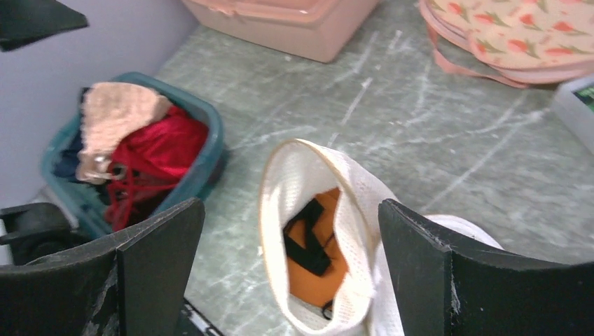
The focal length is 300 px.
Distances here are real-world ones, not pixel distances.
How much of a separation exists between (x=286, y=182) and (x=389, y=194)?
110mm

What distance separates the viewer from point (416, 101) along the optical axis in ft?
1.464

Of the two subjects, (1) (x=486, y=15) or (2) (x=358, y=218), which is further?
(1) (x=486, y=15)

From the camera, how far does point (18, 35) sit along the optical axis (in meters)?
0.273

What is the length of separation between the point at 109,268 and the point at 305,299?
0.848 ft

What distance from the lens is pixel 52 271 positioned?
6.1 cm

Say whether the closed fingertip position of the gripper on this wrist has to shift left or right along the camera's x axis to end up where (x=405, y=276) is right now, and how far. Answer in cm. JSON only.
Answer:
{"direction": "right", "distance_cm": 4.3}

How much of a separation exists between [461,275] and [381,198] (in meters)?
0.236

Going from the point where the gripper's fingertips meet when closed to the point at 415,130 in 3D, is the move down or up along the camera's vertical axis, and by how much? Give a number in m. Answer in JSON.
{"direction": "up", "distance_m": 0.069}

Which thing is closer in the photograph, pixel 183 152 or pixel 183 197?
pixel 183 197

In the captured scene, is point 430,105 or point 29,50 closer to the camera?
point 430,105

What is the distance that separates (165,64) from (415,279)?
0.774m

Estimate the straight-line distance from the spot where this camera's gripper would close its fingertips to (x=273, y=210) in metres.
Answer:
0.171

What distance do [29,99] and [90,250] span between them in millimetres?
688

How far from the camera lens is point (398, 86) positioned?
469 mm

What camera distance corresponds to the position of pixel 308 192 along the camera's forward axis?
1.121ft

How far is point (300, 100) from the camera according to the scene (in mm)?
524

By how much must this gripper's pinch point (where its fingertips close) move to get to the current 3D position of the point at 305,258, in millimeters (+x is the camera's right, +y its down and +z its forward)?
(9, 81, 181)

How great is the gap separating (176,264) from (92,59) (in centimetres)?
69.0

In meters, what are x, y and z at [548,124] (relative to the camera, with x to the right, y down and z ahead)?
(0.302, -0.051, 0.368)

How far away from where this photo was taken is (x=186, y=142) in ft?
1.484

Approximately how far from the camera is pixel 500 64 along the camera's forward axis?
40.1cm

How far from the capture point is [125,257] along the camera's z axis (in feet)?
0.273

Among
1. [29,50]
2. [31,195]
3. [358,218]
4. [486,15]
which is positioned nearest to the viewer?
[358,218]

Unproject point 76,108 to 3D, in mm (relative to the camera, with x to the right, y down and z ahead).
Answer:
(-478, -122, 636)

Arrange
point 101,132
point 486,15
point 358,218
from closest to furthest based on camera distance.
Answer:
1. point 358,218
2. point 486,15
3. point 101,132

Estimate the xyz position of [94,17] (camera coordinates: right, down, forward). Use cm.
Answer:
(-41.7, -29.8, 60.1)
